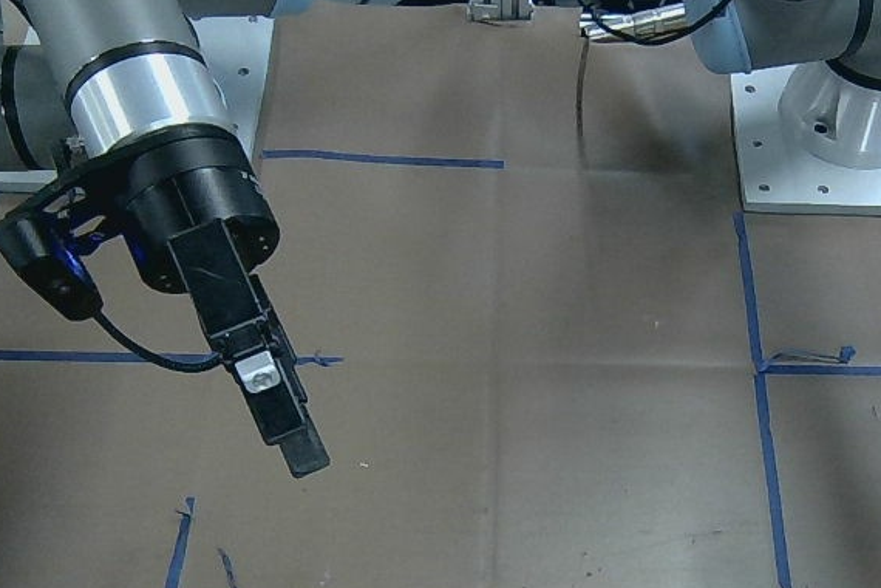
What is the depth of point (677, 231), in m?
1.06
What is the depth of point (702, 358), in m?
0.98
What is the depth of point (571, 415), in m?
0.95
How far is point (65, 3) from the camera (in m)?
0.55
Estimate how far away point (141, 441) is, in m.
0.91
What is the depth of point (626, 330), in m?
1.00
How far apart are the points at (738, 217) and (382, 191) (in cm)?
35.4
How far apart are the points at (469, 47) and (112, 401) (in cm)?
53.9
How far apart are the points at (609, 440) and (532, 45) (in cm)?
48.6
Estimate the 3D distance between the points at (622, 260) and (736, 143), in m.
0.20
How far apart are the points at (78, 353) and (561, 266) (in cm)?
44.4
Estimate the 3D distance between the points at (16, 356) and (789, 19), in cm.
73.7
